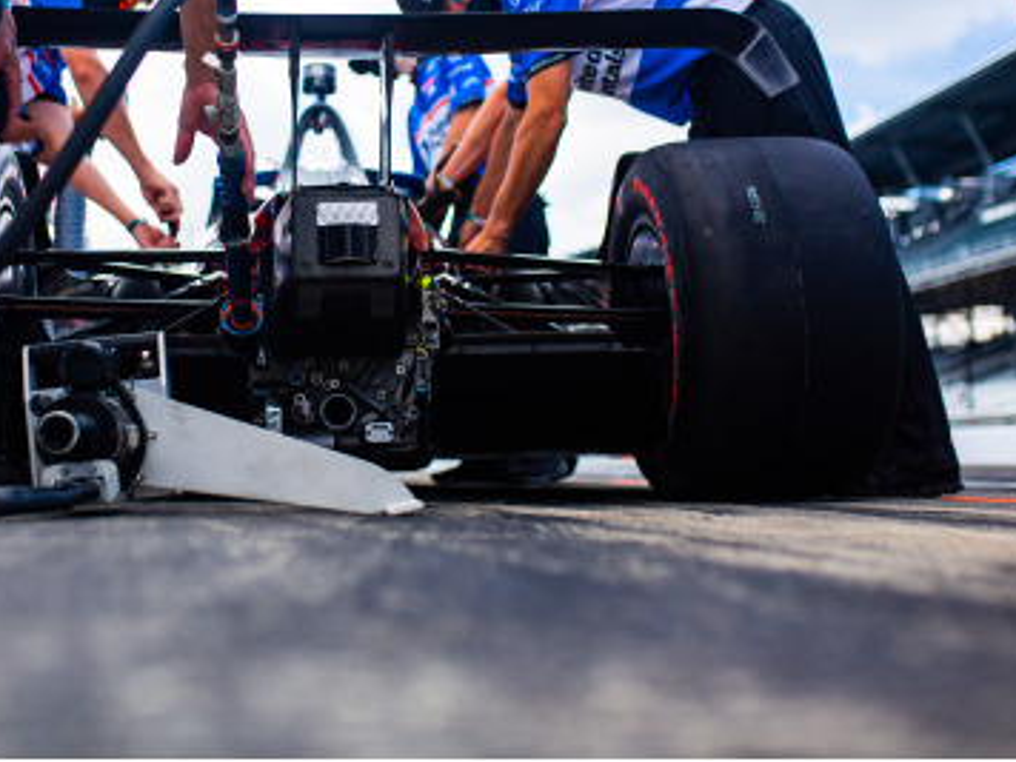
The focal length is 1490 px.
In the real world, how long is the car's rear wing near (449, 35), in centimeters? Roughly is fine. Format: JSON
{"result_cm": 112}
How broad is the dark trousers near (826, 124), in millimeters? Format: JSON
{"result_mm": 326}
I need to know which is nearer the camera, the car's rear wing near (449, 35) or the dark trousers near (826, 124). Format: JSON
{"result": "car's rear wing"}
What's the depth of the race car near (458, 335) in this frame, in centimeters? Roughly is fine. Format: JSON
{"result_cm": 238}
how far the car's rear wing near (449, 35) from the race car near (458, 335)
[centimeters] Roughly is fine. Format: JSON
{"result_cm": 49}
